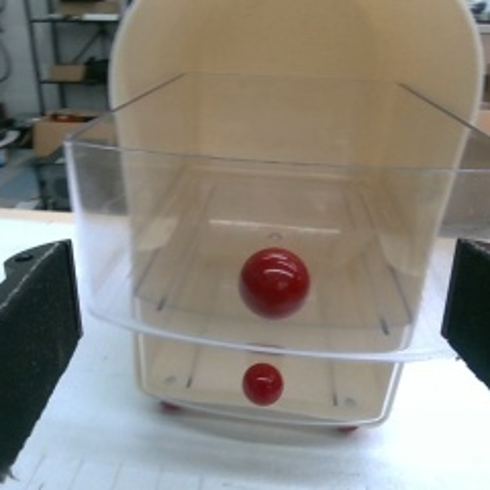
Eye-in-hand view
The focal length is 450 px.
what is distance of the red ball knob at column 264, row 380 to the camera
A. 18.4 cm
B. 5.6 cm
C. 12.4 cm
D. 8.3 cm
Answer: A
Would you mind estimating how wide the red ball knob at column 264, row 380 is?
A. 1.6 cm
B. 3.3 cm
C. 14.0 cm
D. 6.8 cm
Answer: A
